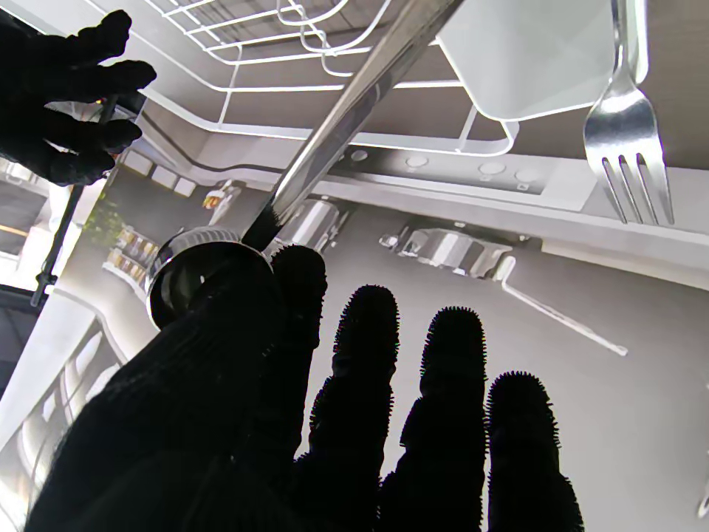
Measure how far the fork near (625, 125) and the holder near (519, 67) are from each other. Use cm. Around 4.5 cm, point to point.
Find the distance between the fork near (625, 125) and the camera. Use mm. Approximately 153 mm.
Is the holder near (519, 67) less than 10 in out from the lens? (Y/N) Y
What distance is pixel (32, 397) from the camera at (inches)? About 31.2 in.
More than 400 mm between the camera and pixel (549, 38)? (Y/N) N
